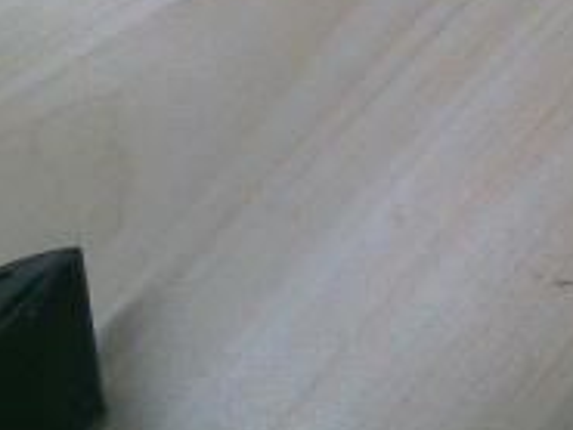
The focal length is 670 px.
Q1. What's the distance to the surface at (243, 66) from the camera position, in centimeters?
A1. 12.9 centimeters or so.

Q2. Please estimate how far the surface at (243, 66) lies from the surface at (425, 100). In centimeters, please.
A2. Straight line: 3.5 centimeters.

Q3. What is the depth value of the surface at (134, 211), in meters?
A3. That's 0.116 meters.

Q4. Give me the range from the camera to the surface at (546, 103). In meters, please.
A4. Approximately 0.120 meters.

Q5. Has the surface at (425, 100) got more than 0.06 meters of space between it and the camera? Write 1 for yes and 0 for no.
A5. 1

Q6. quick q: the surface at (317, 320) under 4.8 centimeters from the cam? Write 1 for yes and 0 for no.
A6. 0

